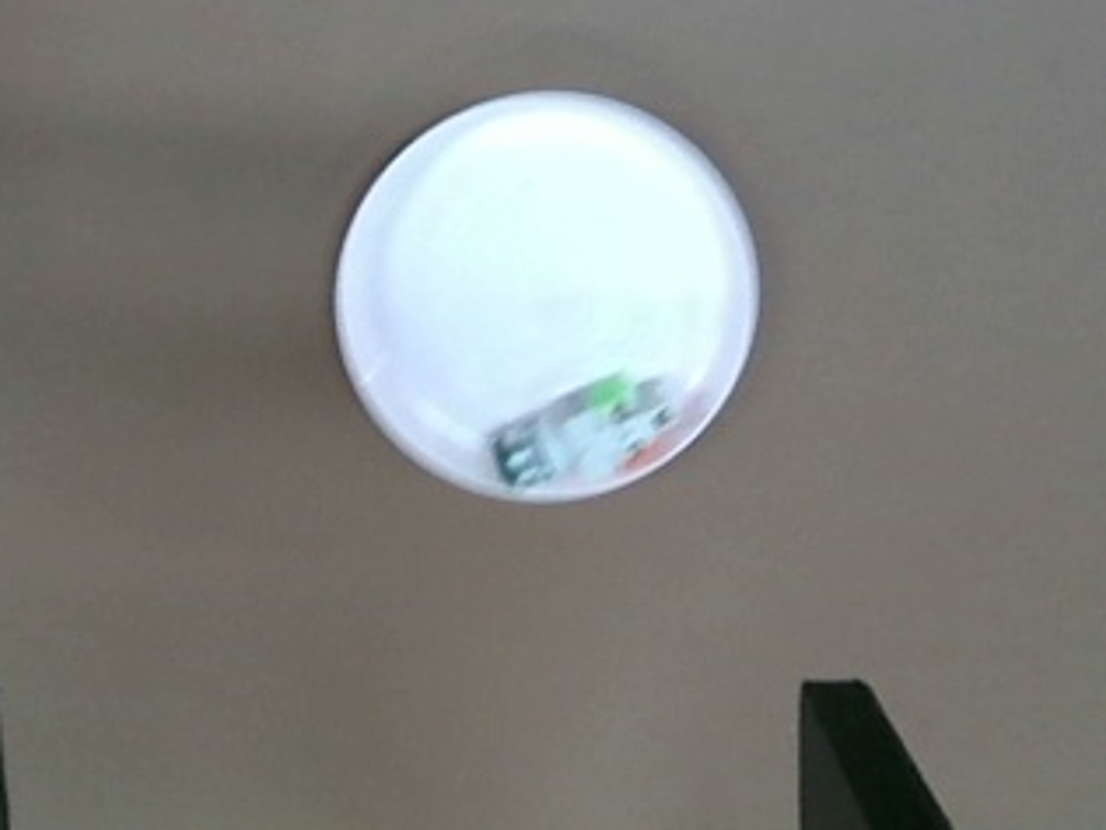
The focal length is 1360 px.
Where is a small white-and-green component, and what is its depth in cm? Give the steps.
Position in the image: (586, 411)
Edge pixels: (501, 475), (672, 396)
Size in the image = sqrt((672 - 501)**2 + (475 - 396)**2) = 188 px
Actual size ~ 8.5 cm
Depth = focal length * actual size / size in the image = 1360 * 8.5 / 188 = 61.5 cm
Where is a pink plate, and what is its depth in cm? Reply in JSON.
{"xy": [551, 292], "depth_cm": 61.2}
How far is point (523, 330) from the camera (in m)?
0.616
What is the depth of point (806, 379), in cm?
62.3
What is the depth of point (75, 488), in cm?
64.0
